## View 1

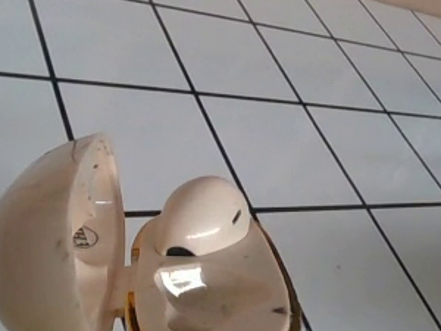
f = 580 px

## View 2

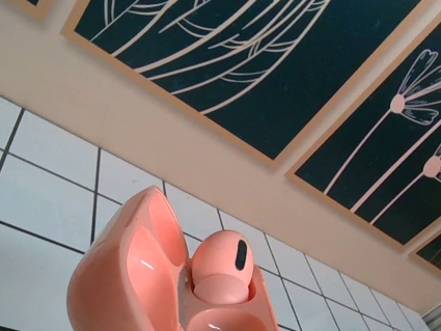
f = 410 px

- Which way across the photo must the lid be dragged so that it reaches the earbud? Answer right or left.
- Right
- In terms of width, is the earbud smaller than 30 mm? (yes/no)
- Yes
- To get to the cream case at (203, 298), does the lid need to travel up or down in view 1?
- Down
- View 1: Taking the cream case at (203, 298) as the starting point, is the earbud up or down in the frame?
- Up
